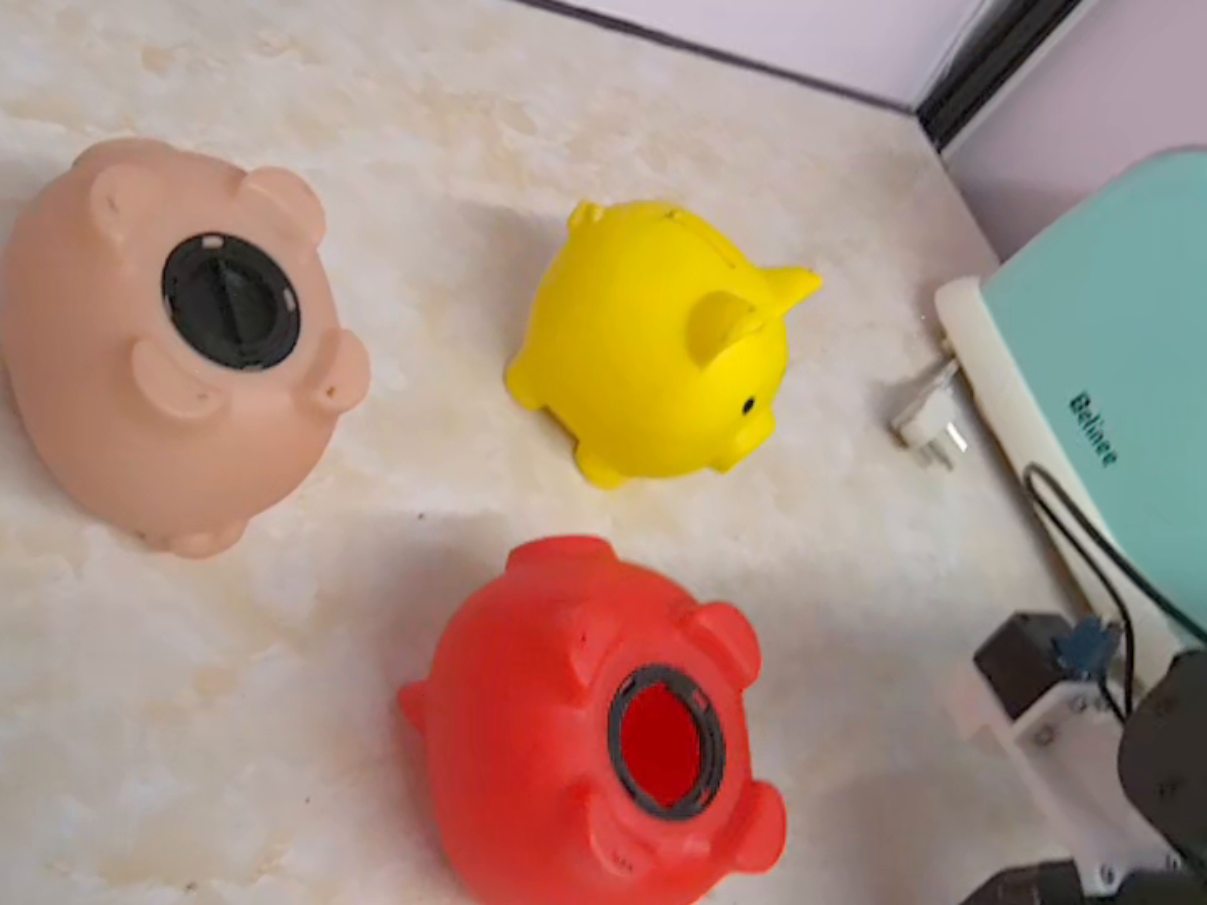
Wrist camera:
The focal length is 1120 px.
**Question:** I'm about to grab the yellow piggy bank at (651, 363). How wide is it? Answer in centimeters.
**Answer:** 10.7 centimetres

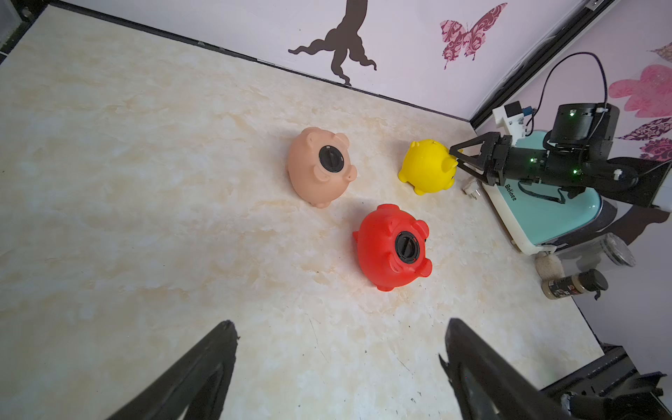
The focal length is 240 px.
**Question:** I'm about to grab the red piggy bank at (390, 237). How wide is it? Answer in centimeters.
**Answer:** 11.4 centimetres

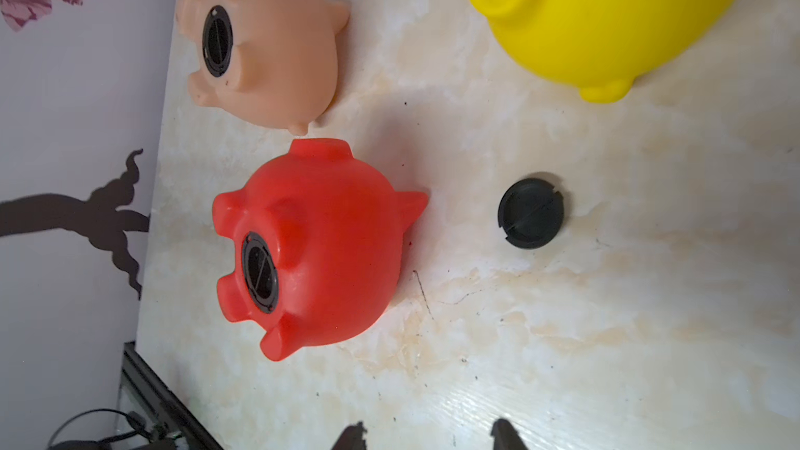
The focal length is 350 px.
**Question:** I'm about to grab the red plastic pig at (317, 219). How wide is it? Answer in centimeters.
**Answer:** 11.2 centimetres

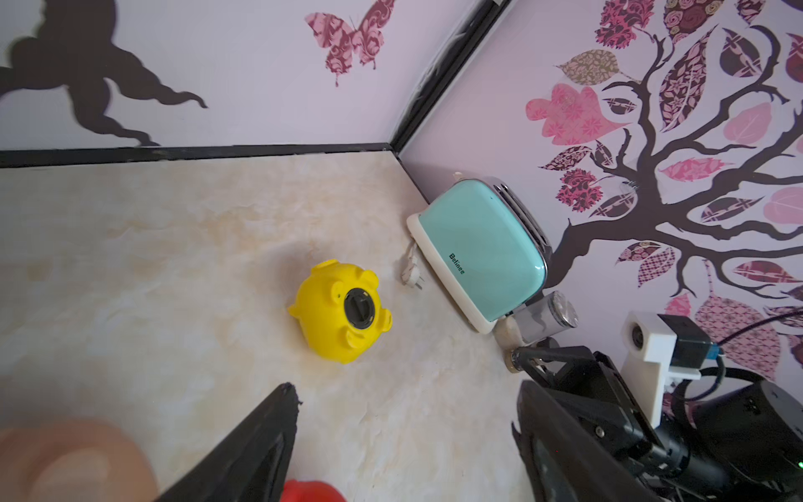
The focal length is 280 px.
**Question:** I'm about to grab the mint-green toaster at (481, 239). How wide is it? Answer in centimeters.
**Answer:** 21.6 centimetres

